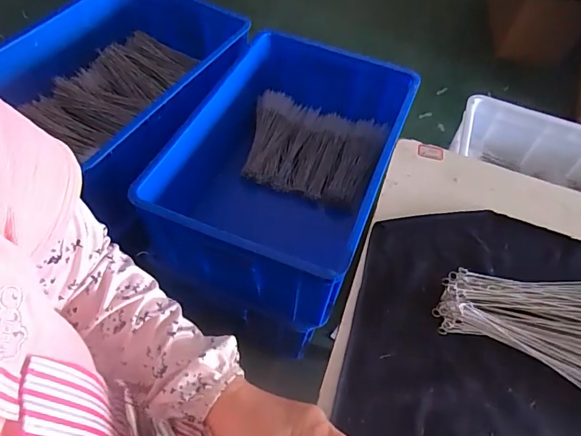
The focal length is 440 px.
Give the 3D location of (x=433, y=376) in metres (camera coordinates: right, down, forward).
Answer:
(0.150, 0.166, 0.462)

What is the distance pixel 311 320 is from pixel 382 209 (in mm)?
402

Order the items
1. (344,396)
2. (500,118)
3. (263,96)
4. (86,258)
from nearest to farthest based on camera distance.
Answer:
(86,258)
(344,396)
(500,118)
(263,96)

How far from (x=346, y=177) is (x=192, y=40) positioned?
583 mm

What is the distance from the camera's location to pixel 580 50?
167.0cm

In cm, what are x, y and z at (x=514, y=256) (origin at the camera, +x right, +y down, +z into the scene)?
(27.8, 4.8, 54.8)

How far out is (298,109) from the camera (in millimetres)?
1173

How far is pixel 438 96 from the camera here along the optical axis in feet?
5.796

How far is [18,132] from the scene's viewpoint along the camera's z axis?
0.871 ft

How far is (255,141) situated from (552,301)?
0.830 m

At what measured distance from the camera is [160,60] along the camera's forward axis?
1.217m

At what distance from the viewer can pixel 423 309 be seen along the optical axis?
1.641 ft

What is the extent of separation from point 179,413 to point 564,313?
0.416 metres

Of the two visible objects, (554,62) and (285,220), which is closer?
(285,220)

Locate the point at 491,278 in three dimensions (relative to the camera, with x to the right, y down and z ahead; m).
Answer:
(0.231, 0.070, 0.505)

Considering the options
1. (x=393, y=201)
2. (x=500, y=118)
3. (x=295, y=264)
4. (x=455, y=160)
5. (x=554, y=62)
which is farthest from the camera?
(x=554, y=62)

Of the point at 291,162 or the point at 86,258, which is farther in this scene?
the point at 291,162

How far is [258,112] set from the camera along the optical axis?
3.880 ft

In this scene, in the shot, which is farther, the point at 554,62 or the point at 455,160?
the point at 554,62

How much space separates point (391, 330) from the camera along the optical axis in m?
0.487

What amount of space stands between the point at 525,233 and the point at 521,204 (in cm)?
4.4

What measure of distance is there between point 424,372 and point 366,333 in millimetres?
71

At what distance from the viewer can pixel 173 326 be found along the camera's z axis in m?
0.361
